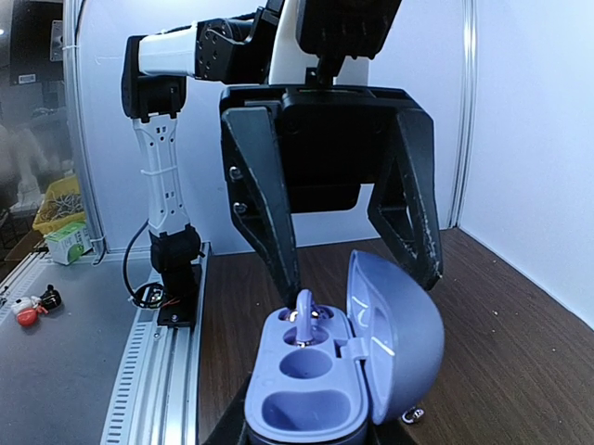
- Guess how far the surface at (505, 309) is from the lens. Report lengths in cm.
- Approximately 50.8 centimeters
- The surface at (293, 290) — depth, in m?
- Approximately 0.099 meters
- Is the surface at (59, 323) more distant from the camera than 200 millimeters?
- Yes
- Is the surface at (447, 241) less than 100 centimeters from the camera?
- Yes
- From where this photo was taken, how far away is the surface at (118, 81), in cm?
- Approximately 57.6 centimeters
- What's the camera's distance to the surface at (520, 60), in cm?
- Approximately 55.3 centimeters
